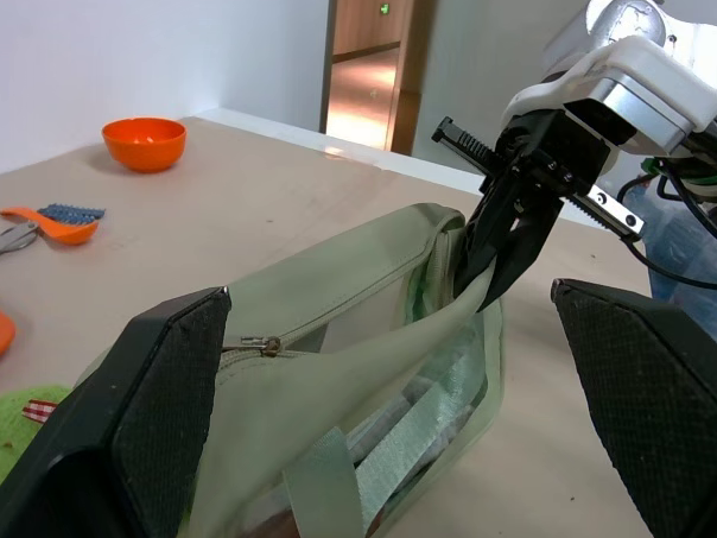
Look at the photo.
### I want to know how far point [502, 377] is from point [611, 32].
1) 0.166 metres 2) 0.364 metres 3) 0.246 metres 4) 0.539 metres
3

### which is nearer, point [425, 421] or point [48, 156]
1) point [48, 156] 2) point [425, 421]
2

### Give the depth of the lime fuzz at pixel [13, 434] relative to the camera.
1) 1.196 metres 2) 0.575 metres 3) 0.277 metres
3

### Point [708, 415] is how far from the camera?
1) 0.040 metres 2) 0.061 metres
2

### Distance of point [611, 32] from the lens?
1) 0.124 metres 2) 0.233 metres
2

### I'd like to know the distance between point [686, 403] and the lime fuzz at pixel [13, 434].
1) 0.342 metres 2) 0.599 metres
1

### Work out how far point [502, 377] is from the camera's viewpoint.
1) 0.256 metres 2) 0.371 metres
2

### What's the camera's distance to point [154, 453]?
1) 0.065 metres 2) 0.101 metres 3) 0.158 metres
1

